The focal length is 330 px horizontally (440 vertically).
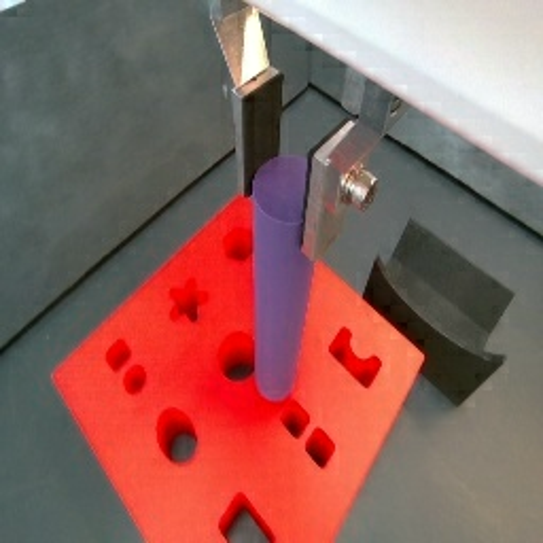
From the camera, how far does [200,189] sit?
450 mm

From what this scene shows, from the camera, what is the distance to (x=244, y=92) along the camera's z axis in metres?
0.139

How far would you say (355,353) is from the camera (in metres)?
0.292

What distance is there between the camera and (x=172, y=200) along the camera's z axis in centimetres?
44.0

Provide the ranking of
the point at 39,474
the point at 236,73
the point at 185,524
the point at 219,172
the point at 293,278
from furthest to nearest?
1. the point at 219,172
2. the point at 39,474
3. the point at 185,524
4. the point at 293,278
5. the point at 236,73

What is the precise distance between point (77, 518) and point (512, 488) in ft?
1.223

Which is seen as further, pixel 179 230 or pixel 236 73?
pixel 179 230

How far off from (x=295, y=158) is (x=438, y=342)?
21.6 cm

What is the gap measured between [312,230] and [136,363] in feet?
0.686

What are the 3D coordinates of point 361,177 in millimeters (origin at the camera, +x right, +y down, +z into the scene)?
(35, -26, 121)

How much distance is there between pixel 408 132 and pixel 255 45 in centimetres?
41.5

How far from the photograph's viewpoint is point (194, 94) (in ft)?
1.459

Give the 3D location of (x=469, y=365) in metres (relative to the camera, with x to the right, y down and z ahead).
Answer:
(0.178, 0.060, 0.287)

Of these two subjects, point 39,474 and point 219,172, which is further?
point 219,172

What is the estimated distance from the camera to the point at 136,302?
310 mm

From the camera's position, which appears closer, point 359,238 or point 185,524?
point 185,524

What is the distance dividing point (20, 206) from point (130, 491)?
9.85 inches

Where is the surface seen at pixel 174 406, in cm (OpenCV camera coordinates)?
(-7.3, 8.0, 26.7)

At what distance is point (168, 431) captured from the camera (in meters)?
0.283

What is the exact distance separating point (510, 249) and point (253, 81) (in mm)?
412

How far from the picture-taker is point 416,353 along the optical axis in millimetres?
292

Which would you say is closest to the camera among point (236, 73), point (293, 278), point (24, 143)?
point (236, 73)

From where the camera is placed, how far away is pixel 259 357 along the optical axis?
23.9 centimetres
